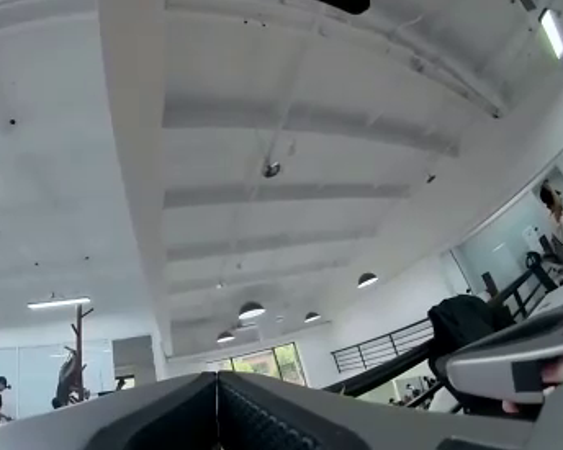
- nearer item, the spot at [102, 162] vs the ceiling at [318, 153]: the spot at [102, 162]
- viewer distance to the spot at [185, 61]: 2.03 m
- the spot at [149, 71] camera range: 0.77 m
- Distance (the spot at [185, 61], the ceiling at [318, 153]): 2.34 m
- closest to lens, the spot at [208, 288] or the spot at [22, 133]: the spot at [22, 133]
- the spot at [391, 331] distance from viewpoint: 6.47 m
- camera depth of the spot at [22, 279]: 3.23 m
